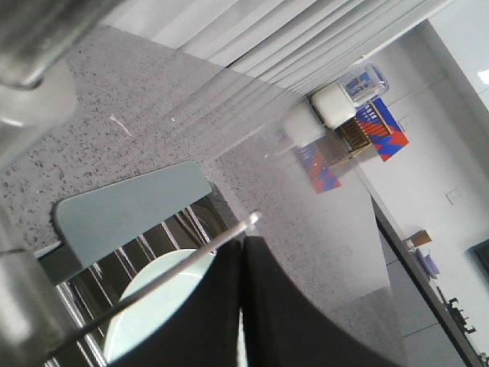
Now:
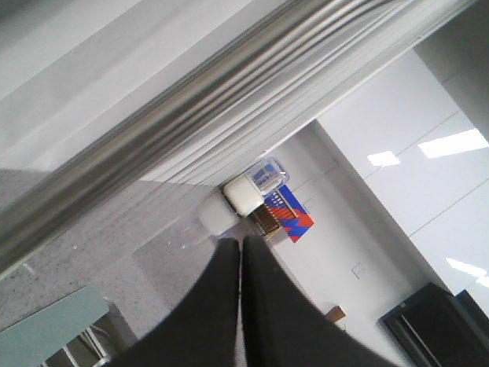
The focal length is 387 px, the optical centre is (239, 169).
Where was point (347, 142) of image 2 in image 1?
[463, 48]
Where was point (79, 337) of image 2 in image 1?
[181, 212]
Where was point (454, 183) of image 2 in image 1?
out of view
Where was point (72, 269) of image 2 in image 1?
[171, 141]
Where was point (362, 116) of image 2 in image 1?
[487, 16]
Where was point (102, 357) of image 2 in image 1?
[204, 239]
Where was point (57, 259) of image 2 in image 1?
[155, 127]
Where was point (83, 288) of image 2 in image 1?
[184, 162]
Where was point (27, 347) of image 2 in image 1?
[127, 212]
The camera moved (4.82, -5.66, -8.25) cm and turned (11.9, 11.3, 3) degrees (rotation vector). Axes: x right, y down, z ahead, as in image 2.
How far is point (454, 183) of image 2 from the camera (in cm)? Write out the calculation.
Same point in image 1: out of view, so can't triangulate
Estimated depth ≈ 225.0 cm
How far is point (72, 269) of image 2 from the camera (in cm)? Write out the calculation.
Same point in image 1: (171, 141)
Lens distortion: small
Without the rotation = (171, 141) rotated by (-11.9, -11.3, -3) degrees = (88, 229)
Disparity in y = 229 - 269 = -40 px
Pixels from centre = 229 - 169 = 60 px
Depth = (focal length × move down - pixels from centre × move ahead) / disparity = (387 × (-5.66) - 60 × (-8.25)) / (-40) = (-2190.42 - (-495)) / (-40) = -1695.42 / (-40) = 42.4 cm
